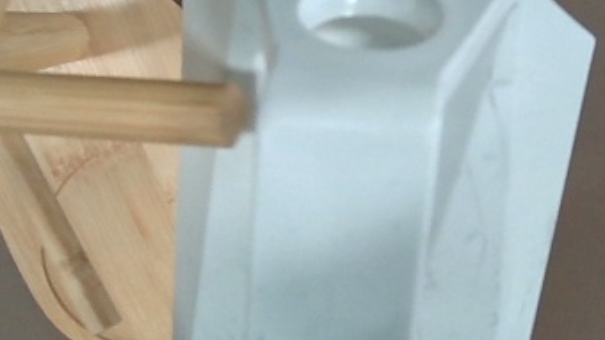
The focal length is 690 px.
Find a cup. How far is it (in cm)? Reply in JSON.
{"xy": [388, 241], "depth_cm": 9.4}
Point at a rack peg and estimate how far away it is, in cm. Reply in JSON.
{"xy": [32, 104], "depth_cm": 9.6}
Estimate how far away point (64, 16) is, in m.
0.333
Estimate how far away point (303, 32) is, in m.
0.094
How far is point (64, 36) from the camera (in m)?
0.316
